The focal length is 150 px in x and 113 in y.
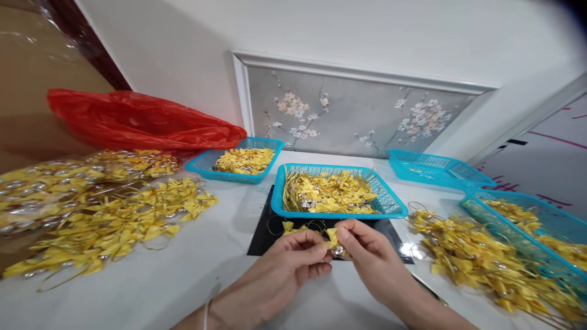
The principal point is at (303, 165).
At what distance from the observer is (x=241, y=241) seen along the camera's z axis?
26.4 centimetres

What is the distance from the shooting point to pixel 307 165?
42.3cm

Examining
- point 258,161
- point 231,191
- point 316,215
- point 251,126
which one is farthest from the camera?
point 251,126

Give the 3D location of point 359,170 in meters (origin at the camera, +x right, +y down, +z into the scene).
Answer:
(0.168, 0.019, 0.440)

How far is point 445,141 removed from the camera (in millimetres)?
586

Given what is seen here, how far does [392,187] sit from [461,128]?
420mm

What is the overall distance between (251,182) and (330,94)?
0.430 meters

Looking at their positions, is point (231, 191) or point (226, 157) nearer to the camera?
point (231, 191)

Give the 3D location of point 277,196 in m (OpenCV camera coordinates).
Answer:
(-0.056, 0.085, 0.306)

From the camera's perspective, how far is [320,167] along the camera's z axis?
0.428 metres

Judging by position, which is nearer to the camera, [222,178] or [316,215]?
[316,215]

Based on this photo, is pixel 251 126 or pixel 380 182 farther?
pixel 251 126

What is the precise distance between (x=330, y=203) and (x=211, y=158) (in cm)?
40.0

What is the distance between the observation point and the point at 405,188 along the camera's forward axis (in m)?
0.457

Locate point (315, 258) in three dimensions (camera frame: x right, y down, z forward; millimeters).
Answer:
(14, 150, 178)

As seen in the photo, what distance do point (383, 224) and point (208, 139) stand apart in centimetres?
54.6

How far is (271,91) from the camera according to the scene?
46.1 centimetres

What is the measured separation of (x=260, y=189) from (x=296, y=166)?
0.419 ft

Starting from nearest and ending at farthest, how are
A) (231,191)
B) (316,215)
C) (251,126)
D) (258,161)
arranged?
(316,215) < (231,191) < (258,161) < (251,126)

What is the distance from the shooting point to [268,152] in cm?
51.8

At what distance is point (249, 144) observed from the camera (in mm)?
577

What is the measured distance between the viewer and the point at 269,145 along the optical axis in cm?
57.1

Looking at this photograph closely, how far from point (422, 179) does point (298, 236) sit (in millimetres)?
527
